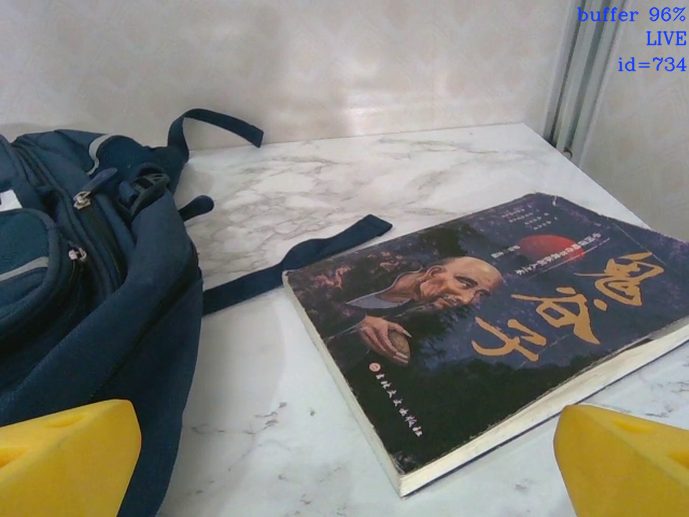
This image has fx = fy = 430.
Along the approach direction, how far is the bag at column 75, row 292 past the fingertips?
Still 96 millimetres.
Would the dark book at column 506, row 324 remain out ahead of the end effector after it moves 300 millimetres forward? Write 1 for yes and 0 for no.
0
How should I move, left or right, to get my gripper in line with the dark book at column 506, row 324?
Right, no doubt.
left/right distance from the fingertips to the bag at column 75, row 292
It's 123 millimetres left.
